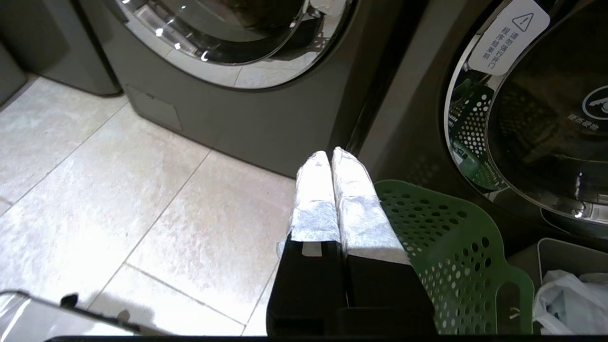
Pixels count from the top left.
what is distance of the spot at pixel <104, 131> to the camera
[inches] Approx. 36.9 in.
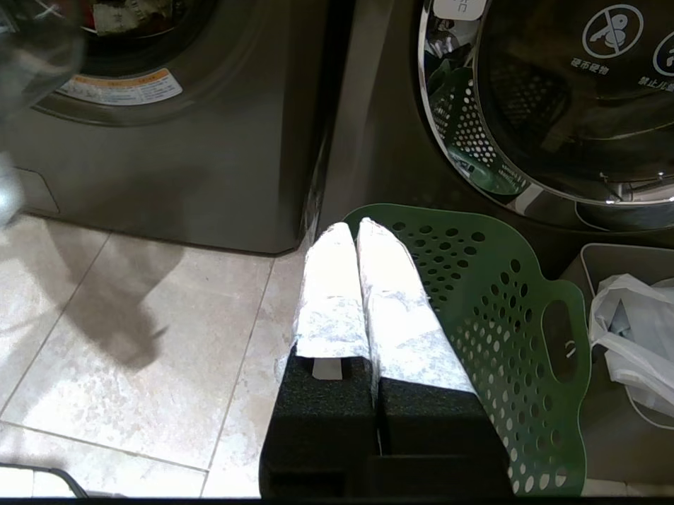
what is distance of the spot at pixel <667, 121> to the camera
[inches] Approx. 21.8 in.
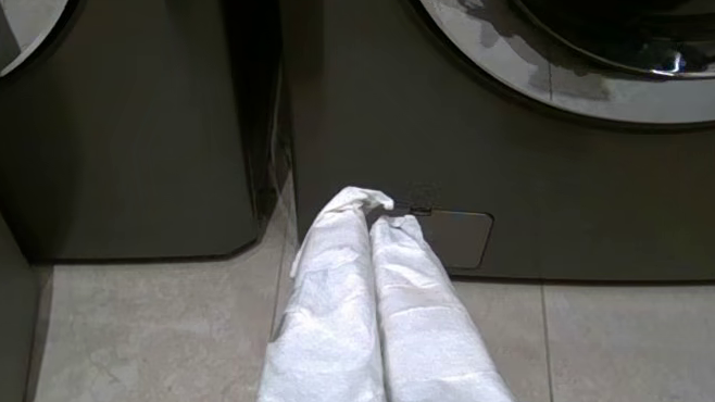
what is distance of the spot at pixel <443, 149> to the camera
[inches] Approx. 29.0 in.
